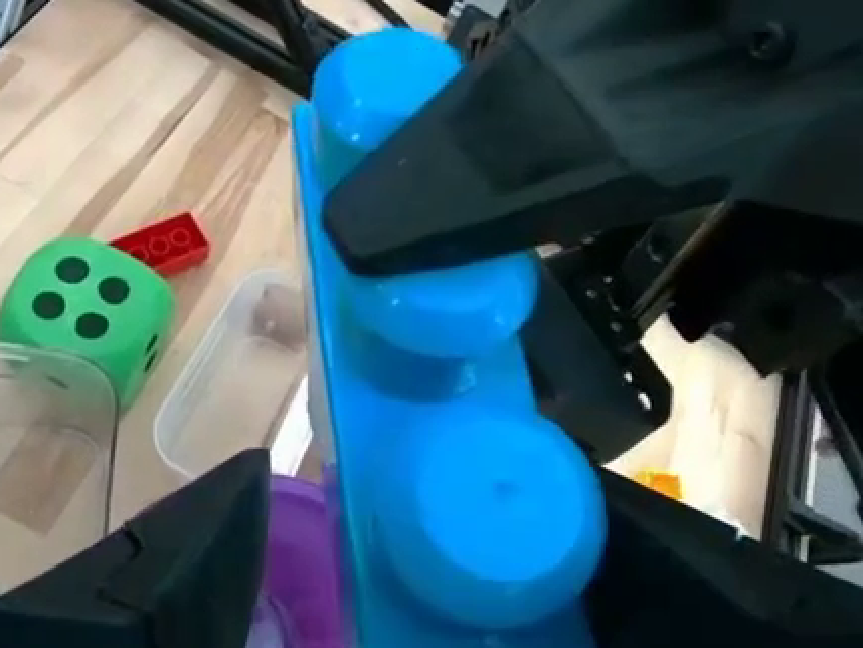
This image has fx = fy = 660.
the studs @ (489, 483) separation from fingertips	36 mm.
